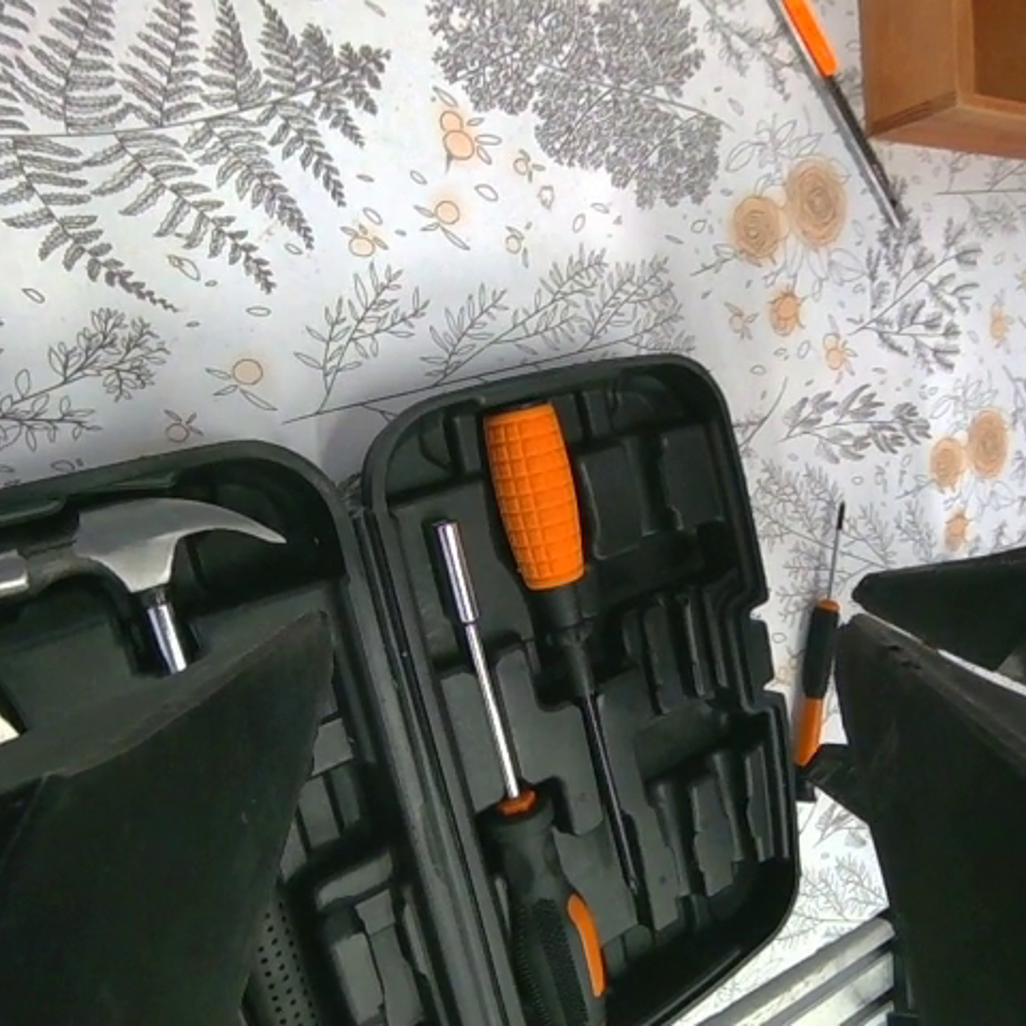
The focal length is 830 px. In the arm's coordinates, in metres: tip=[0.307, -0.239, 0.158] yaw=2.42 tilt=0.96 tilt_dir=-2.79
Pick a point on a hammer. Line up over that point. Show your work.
Hammer: at (127, 539)
Spot straight below the gripper: (359, 565)
Error right in the image: about -0.059 m
Error up in the image: about 0.009 m
Image right, in the arm's axes = (cos(yaw), sin(yaw)) = (cos(2.42), sin(2.42)) = (-0.751, 0.661)
Image up, in the arm's axes = (-sin(yaw), cos(yaw)) = (-0.661, -0.751)
Move = error right * image right + error up * image up = -0.059 * (-0.751, 0.661) + 0.009 * (-0.661, -0.751) = (0.038, -0.046) m
Target = tip + move = (0.307, -0.239) + (0.038, -0.046) = (0.345, -0.285) m
Length of the move = sqrt(0.038^2 + (-0.046)^2) = 0.060 m
Lined up before moving (within 0.02 m)? 0.060 >= 0.02, so no
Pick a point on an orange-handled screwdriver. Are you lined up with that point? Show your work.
Orange-handled screwdriver: at (524, 443)
Spot straight below the gripper: (359, 565)
Error right in the image: about 0.058 m
Error up in the image: about 0.037 m
Image right, in the arm's axes = (cos(yaw), sin(yaw)) = (cos(2.42), sin(2.42)) = (-0.751, 0.661)
Image up, in the arm's axes = (-sin(yaw), cos(yaw)) = (-0.661, -0.751)
Move = error right * image right + error up * image up = 0.058 * (-0.751, 0.661) + 0.037 * (-0.661, -0.751) = (-0.068, 0.011) m
Target = tip + move = (0.307, -0.239) + (-0.068, 0.011) = (0.239, -0.228) m
Length of the move = sqrt((-0.068)^2 + 0.011^2) = 0.069 m
Lined up (within 0.02 m)? 0.069 >= 0.02, so no
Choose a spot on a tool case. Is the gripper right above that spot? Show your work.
Tool case: at (383, 928)
Spot straight below the gripper: (359, 565)
Error right in the image: about 0.009 m
Error up in the image: about -0.119 m
Image right, in the arm's axes = (cos(yaw), sin(yaw)) = (cos(2.42), sin(2.42)) = (-0.751, 0.661)
Image up, in the arm's axes = (-sin(yaw), cos(yaw)) = (-0.661, -0.751)
Move = error right * image right + error up * image up = 0.009 * (-0.751, 0.661) + (-0.119) * (-0.661, -0.751) = (0.072, 0.095) m
Target = tip + move = (0.307, -0.239) + (0.072, 0.095) = (0.379, -0.144) m
Length of the move = sqrt(0.072^2 + 0.095^2) = 0.119 m
Lined up (within 0.02 m)? 0.119 >= 0.02, so no
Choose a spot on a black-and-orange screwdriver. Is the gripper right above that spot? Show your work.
Black-and-orange screwdriver: at (819, 625)
Spot straight below the gripper: (359, 565)
Error right in the image: about 0.227 m
Error up in the image: about -0.045 m
Image right, in the arm's axes = (cos(yaw), sin(yaw)) = (cos(2.42), sin(2.42)) = (-0.751, 0.661)
Image up, in the arm's axes = (-sin(yaw), cos(yaw)) = (-0.661, -0.751)
Move = error right * image right + error up * image up = 0.227 * (-0.751, 0.661) + (-0.045) * (-0.661, -0.751) = (-0.141, 0.184) m
Target = tip + move = (0.307, -0.239) + (-0.141, 0.184) = (0.166, -0.055) m
Length of the move = sqrt((-0.141)^2 + 0.184^2) = 0.232 m
Lined up (within 0.02 m)? 0.232 >= 0.02, so no
